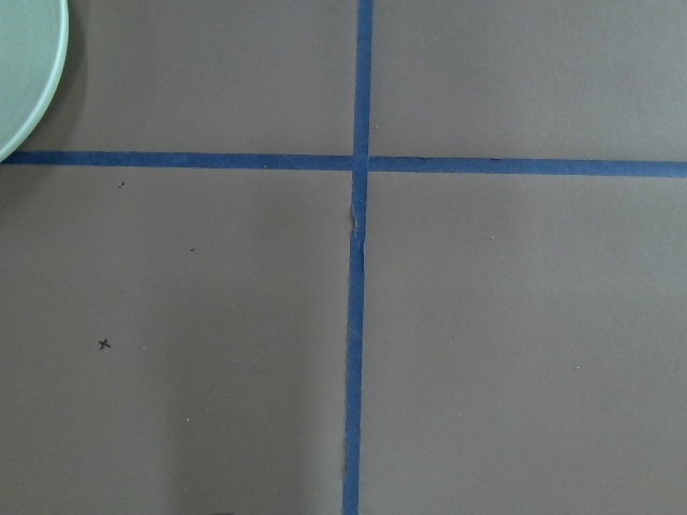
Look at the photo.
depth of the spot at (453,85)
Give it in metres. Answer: 0.331
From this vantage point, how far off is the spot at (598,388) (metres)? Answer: 0.322
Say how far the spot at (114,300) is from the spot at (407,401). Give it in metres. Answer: 0.207
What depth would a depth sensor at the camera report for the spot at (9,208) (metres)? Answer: 0.337
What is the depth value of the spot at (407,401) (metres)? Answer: 0.325
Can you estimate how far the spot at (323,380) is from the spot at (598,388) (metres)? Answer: 0.179
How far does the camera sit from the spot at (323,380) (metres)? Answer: 0.328
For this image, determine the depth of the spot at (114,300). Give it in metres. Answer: 0.333
